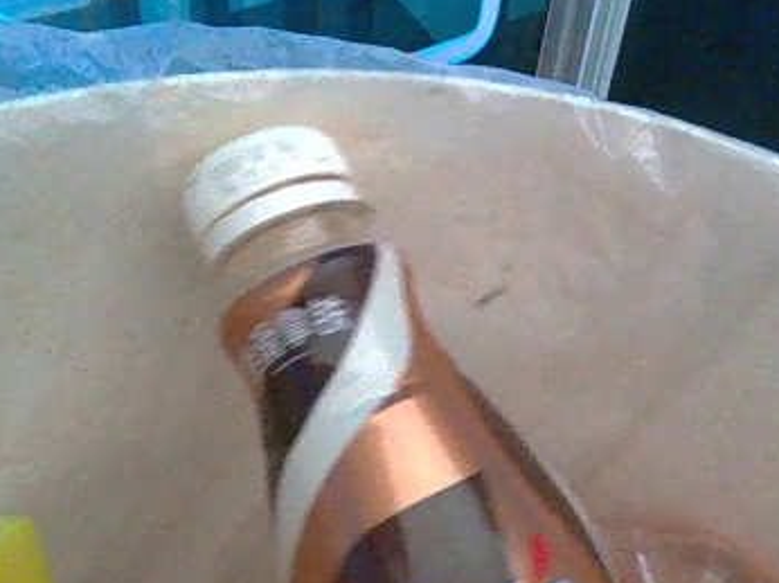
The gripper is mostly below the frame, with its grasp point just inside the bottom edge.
Is the fingertip distance to the bin seen at (x=744, y=347) shorter than 8cm? Answer yes or no.
no
